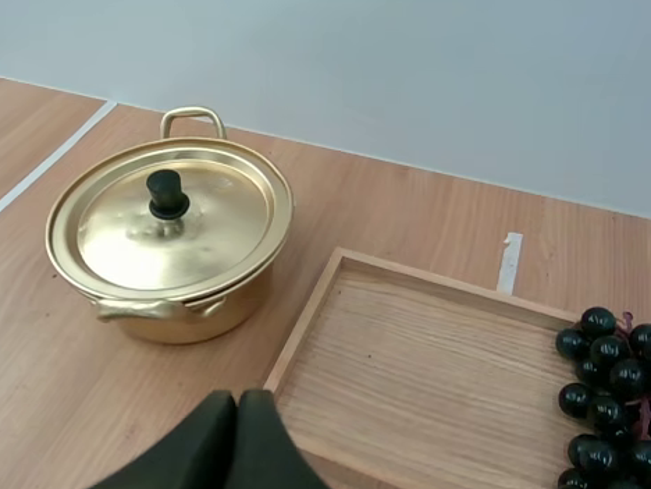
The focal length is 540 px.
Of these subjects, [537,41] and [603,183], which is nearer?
[537,41]

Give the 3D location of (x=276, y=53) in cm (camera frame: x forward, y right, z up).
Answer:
(49.1, -4.5, 17.2)

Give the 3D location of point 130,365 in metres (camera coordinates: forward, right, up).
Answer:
(0.368, -0.137, -0.085)

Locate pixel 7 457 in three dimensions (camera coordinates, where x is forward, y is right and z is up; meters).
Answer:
(0.319, -0.198, -0.133)

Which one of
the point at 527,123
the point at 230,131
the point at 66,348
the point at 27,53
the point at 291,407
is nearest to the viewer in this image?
the point at 291,407

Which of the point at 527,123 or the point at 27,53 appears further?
the point at 27,53

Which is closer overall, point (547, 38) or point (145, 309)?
point (145, 309)

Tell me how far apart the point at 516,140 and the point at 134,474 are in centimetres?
45.5

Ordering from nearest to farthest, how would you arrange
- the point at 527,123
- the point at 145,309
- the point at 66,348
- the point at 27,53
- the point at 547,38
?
the point at 145,309, the point at 66,348, the point at 547,38, the point at 527,123, the point at 27,53

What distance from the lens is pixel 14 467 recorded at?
1.034ft

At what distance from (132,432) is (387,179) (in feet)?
1.021

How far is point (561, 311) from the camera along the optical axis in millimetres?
374

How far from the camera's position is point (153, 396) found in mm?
352

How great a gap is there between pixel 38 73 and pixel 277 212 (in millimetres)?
427

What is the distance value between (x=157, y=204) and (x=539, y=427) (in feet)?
0.925

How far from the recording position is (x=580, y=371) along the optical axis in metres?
0.344

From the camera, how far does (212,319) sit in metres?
0.353

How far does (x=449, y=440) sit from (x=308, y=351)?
10.7 cm

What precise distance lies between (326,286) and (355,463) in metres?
0.131

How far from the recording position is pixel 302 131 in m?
0.544

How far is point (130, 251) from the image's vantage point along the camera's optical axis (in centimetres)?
34.5

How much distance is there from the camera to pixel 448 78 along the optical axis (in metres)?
0.452

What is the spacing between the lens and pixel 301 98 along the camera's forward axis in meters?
0.516
